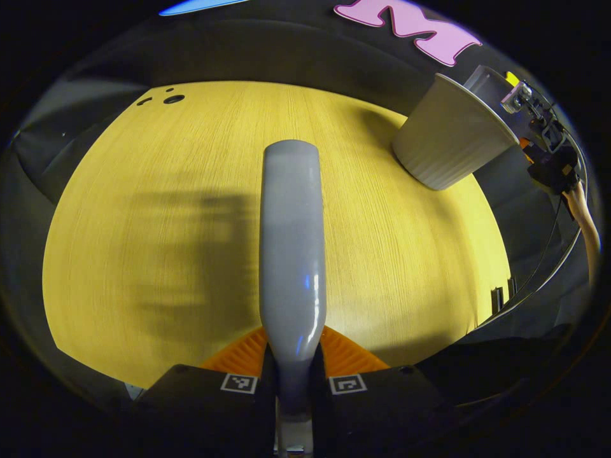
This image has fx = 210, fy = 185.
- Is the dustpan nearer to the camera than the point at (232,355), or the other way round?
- I can't find the dustpan in this picture.
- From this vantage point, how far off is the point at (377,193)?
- It's about 334 mm away.
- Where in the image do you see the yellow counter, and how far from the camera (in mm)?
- (156,190), 224 mm
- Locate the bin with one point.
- (449,137)
